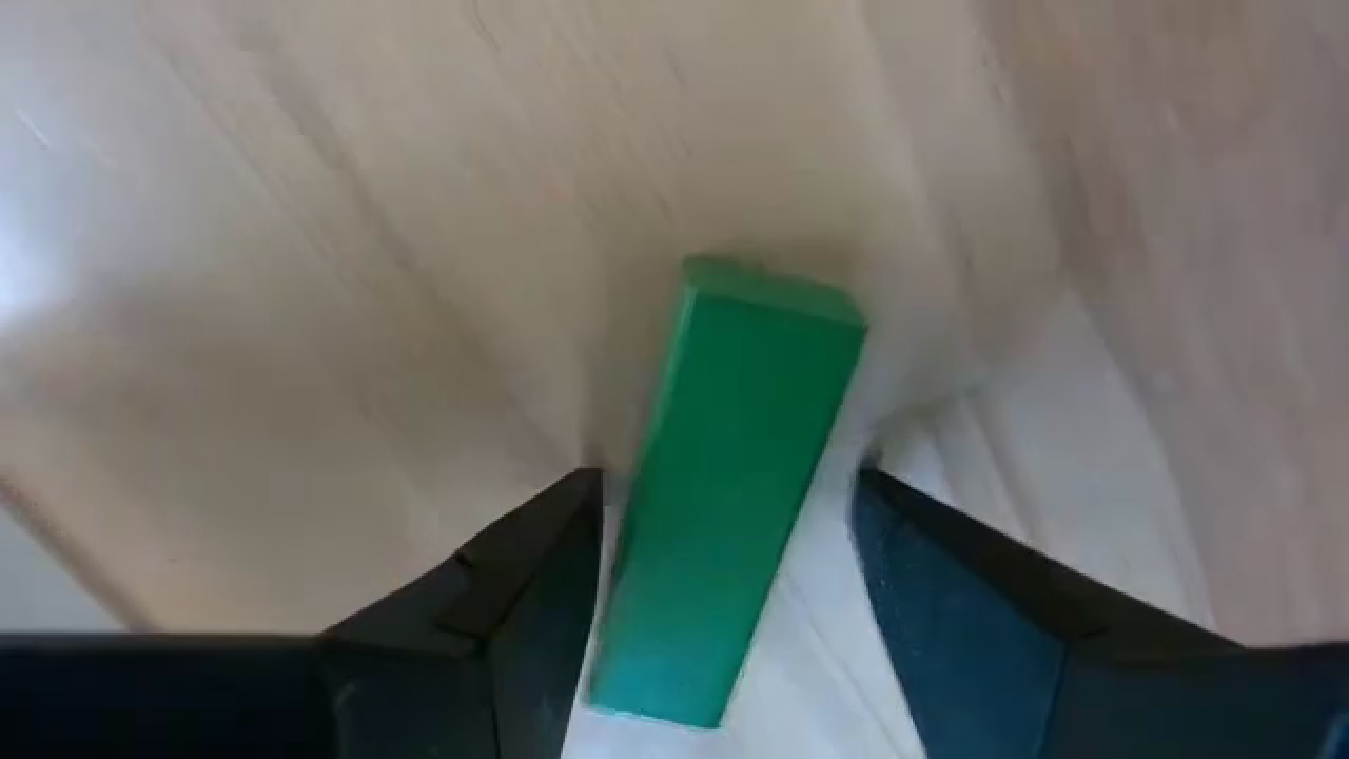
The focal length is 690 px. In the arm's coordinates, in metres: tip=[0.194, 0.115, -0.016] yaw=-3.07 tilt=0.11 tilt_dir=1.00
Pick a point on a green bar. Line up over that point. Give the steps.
Green bar: pixel (726, 485)
Where the gripper would land: (741, 504)
Error right in the picture ~ -0.003 m
Error up in the picture ~ 0.012 m
Picture right, in the arm's axes = (cos(yaw), sin(yaw)) = (cos(-3.07), sin(-3.07)) = (-0.997, -0.072)
Picture up, in the arm's axes = (-sin(yaw), cos(yaw)) = (0.072, -0.997)
Move = error right * picture right + error up * picture up = -0.003 * (-0.997, -0.072) + 0.012 * (0.072, -0.997) = (0.004, -0.012) m
Target = tip + move = (0.194, 0.115) + (0.004, -0.012) = (0.198, 0.103) m
Distance to move = sqrt(0.004**2 + (-0.012)**2) = 0.013 m
Lined up before the move (within 0.02 m)? 0.013 < 0.02, so yes
